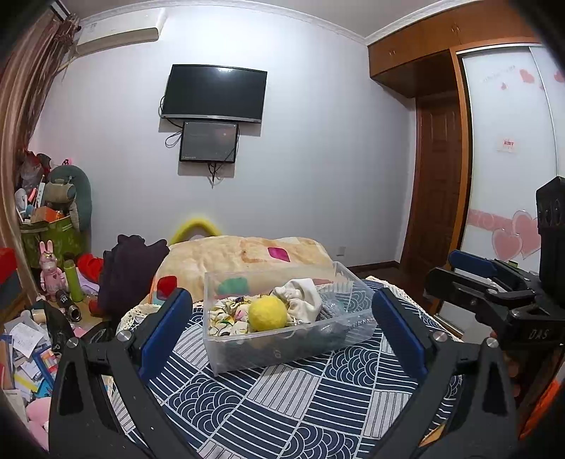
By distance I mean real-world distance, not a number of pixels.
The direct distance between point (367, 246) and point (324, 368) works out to two hundred eight centimetres.
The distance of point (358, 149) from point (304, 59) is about ninety-seven centimetres.
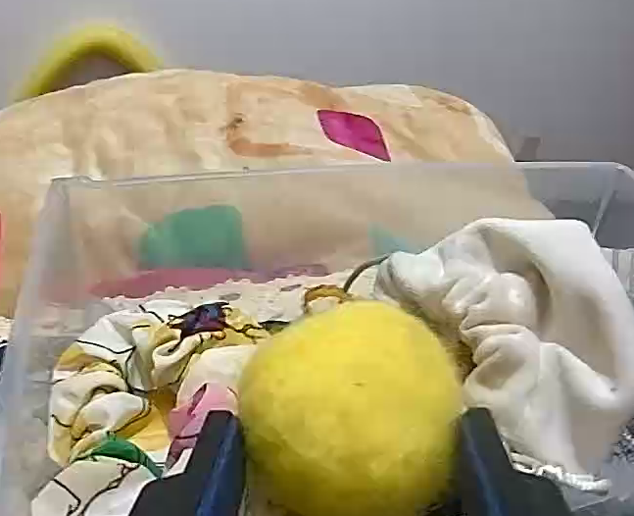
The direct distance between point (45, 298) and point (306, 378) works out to nine centimetres.
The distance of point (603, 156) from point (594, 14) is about fifty-four centimetres.
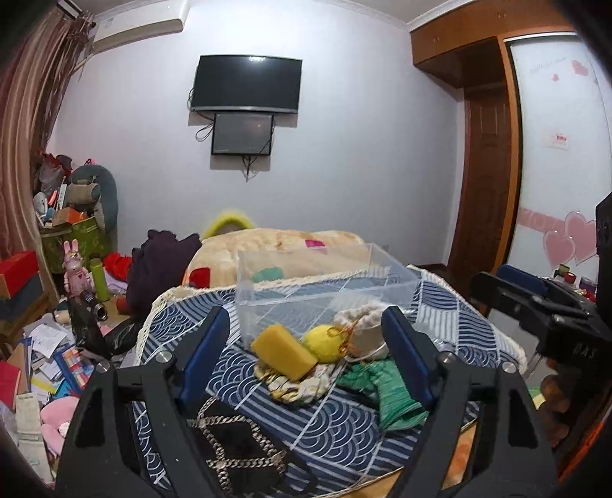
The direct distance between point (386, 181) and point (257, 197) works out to one hundred five centimetres.
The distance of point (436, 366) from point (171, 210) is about one hundred seventy-two centimetres.
